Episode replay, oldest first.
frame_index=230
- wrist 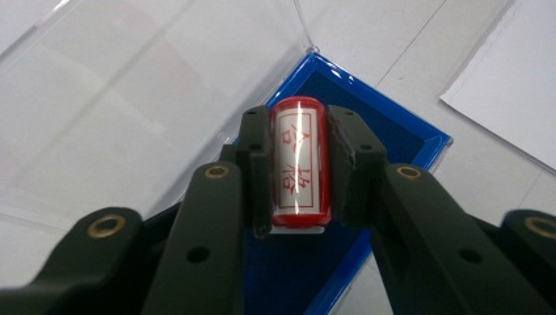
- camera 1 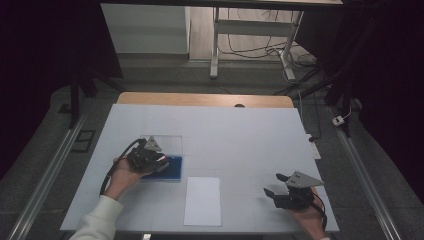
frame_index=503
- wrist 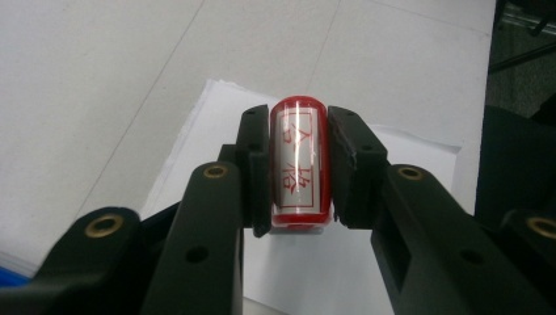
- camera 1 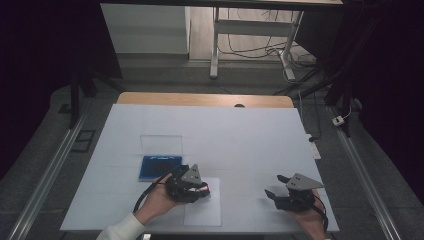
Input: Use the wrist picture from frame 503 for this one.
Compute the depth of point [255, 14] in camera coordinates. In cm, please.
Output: Its depth is about 20 centimetres.
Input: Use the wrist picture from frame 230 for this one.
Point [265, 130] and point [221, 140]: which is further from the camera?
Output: Point [221, 140] lies farther out.
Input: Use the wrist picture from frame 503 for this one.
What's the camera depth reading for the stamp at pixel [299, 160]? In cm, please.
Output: The depth is 10 centimetres.
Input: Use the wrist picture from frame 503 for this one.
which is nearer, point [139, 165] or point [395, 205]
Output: The nearer one is point [395, 205].
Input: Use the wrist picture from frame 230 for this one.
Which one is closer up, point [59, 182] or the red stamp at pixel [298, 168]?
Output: I'd say the red stamp at pixel [298, 168].
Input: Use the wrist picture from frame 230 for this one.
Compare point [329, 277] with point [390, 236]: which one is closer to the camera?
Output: The closer one is point [390, 236].
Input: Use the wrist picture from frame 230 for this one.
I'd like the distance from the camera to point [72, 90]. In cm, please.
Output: Depth: 18 centimetres.
